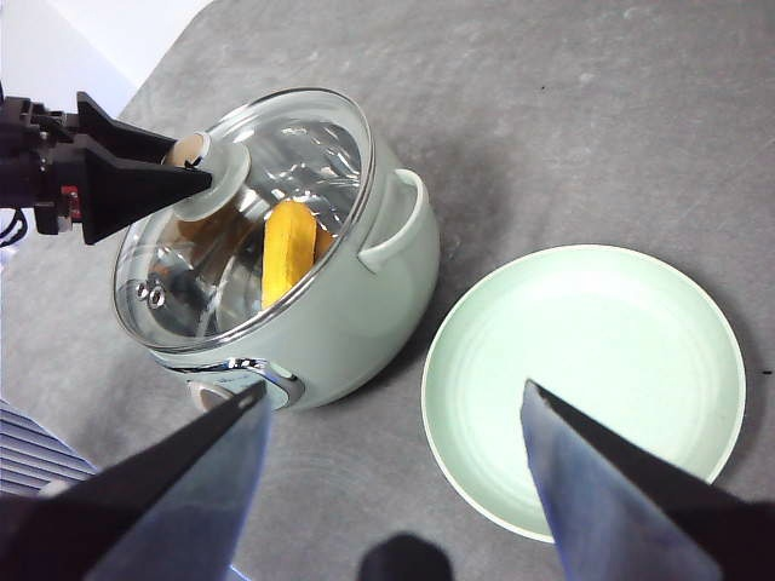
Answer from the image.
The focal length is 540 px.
For alignment with the yellow corn @ (288, 251), the direction of travel is left.
Along the gripper's pointing direction, the yellow corn @ (288, 251) lies ahead of the fingertips by thirty centimetres.
